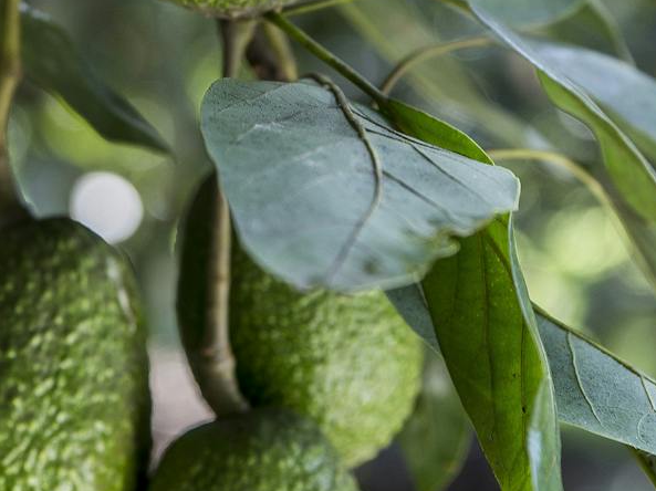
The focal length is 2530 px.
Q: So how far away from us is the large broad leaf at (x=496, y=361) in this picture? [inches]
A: Somewhere near 20.8 in.
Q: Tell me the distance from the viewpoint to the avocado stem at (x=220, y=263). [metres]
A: 0.647 m from the camera.
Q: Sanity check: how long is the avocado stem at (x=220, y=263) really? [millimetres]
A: It's 105 mm long.
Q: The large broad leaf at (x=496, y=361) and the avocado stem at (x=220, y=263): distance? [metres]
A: They're about 0.135 m apart.
